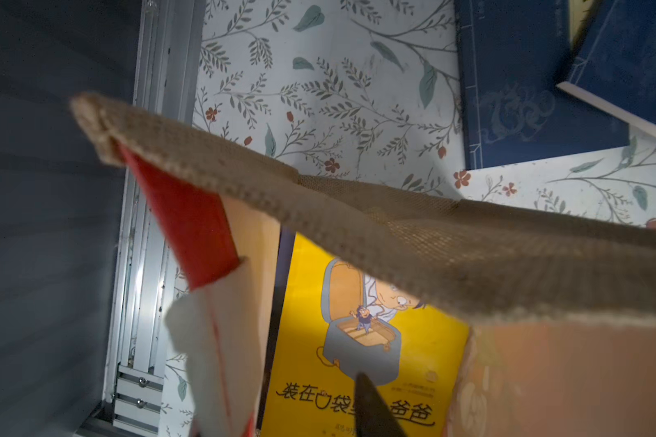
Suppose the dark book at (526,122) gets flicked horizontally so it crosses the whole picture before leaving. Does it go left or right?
left
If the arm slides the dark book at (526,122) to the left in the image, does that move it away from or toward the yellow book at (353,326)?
toward
